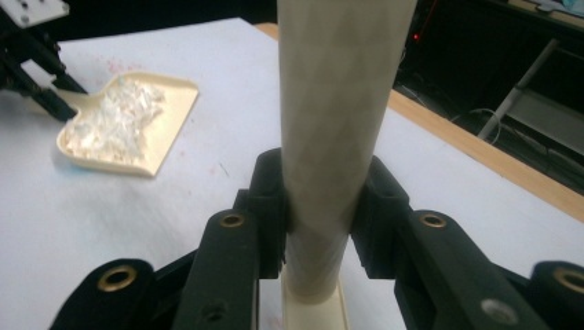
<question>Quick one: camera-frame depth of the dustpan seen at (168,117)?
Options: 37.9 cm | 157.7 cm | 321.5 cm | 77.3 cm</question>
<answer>37.9 cm</answer>
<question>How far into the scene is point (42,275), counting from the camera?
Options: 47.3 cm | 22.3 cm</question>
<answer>22.3 cm</answer>
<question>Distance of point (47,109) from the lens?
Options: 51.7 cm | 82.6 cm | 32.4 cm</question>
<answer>32.4 cm</answer>
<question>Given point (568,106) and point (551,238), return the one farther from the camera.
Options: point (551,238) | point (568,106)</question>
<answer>point (568,106)</answer>
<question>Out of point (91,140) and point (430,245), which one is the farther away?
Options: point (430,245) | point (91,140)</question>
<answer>point (91,140)</answer>
